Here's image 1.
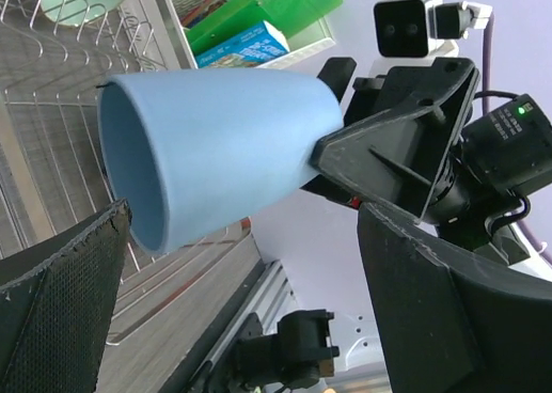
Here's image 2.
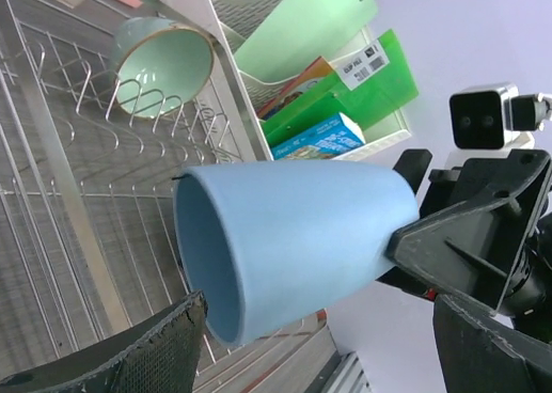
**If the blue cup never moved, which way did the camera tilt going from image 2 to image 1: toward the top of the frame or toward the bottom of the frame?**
toward the bottom of the frame

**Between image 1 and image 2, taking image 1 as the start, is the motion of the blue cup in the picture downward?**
yes

